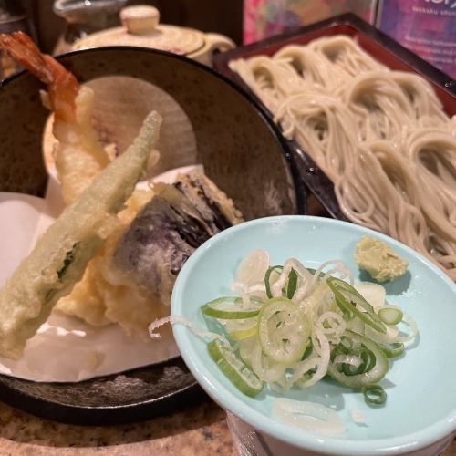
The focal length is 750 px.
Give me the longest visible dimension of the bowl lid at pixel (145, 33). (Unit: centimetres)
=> 10.0
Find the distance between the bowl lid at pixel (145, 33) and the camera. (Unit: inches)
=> 23.5
